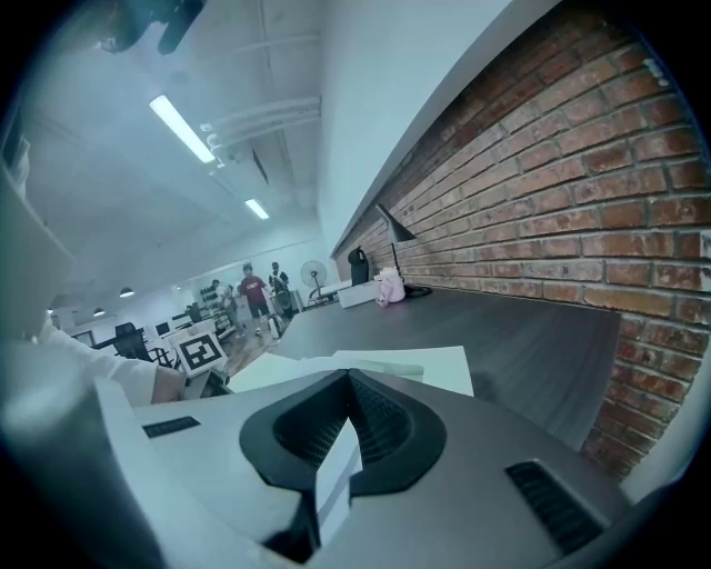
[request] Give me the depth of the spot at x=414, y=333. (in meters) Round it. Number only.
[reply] 0.4
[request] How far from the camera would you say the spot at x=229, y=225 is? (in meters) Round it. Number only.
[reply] 3.9
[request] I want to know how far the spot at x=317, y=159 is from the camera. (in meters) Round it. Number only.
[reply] 2.3
